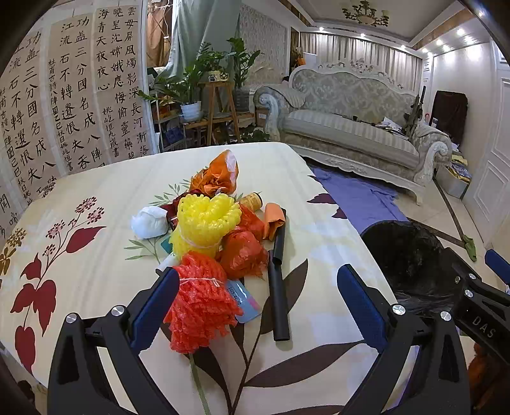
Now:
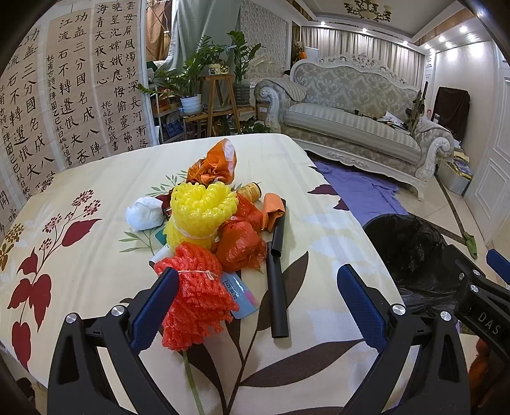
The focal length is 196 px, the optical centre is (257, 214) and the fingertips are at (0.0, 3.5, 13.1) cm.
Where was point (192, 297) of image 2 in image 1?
[200, 302]
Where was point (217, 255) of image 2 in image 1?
[221, 263]
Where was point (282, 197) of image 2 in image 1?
[282, 206]
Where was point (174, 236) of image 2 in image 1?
[181, 245]
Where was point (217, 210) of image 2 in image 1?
[222, 221]
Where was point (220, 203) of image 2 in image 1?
[224, 214]
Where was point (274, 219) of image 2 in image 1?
[275, 228]
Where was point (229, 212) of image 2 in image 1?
[233, 223]
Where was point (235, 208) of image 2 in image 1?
[238, 219]
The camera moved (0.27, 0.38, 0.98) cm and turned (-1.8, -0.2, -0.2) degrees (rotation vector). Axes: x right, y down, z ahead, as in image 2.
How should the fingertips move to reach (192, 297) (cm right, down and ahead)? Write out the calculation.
In image 1: (200, 302)
Lens distortion: too large to triangulate
Depth ≈ 10.7 cm
Right of the camera ≈ -3.9 cm
Down from the camera ≈ 5.0 cm
From the fingertips = (right, down, depth) − fingertips = (-3.9, 5.0, 10.7) − (0.0, 3.5, 13.1) = (-3.9, 1.5, -2.4) cm
Between the fingers? maybe
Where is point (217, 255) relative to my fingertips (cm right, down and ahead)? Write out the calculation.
In image 1: (221, 263)
Lens distortion: small
Corrected for the turn = (221, 263) rotated by (1.8, 0.2, 0.2) degrees = (222, 256)
Disparity in x = 222 − 217 = 5 px, too small to triangulate
Depth ≈ 17.0 cm
Right of the camera ≈ -3.6 cm
Down from the camera ≈ 3.7 cm
From the fingertips = (right, down, depth) − fingertips = (-3.6, 3.7, 17.0) − (0.0, 3.5, 13.1) = (-3.6, 0.2, 3.9) cm
Between the fingers? no
